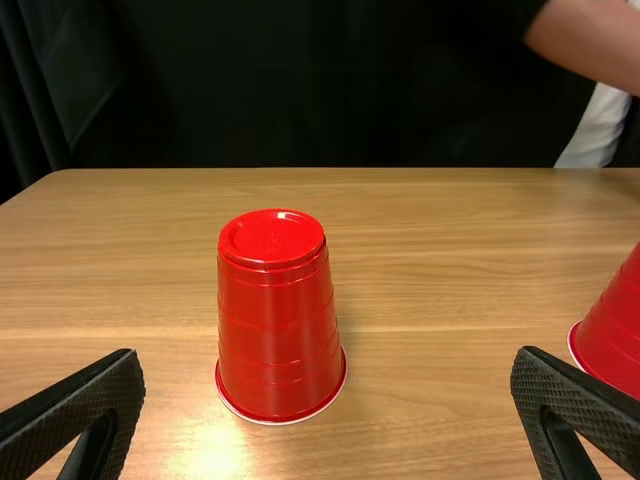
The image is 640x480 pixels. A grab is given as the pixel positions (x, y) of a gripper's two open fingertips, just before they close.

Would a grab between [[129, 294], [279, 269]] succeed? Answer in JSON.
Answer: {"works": false, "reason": "finger_hits_object"}

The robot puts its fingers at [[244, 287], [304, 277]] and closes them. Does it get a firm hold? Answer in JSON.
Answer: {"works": false, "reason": "too_narrow"}

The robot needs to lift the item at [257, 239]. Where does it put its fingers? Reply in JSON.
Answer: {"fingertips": [[199, 290], [348, 278]]}

